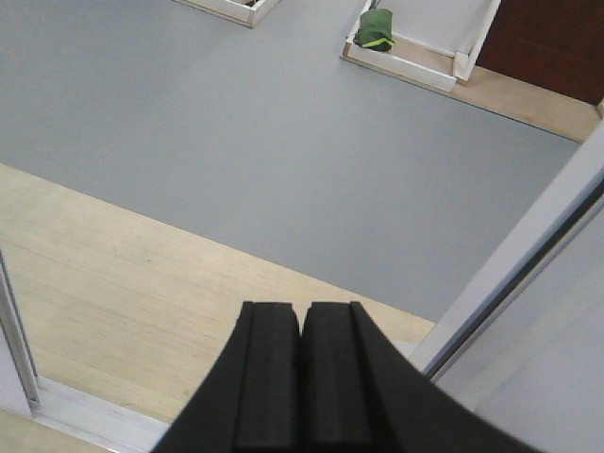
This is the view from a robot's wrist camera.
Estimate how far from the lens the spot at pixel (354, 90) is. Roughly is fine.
Estimated at 2.25 metres.

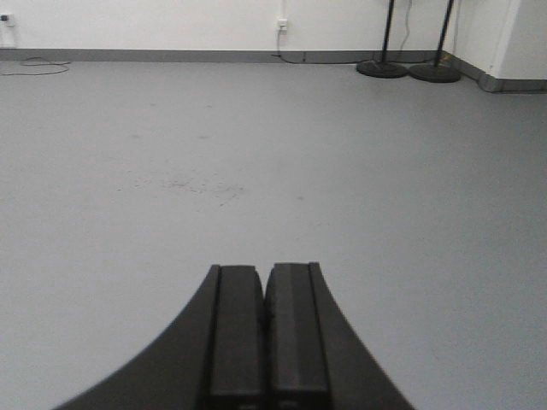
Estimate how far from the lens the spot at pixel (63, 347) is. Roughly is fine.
Estimated at 1.11 metres.

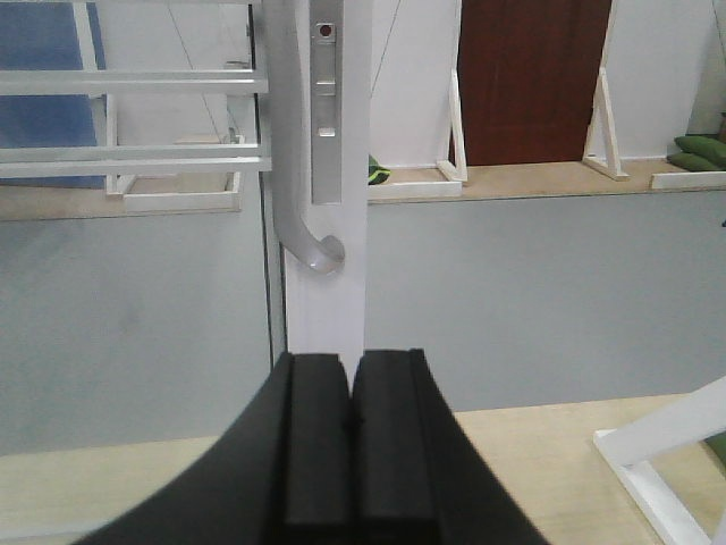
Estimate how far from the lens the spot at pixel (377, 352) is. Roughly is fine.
Estimated at 0.10 metres.

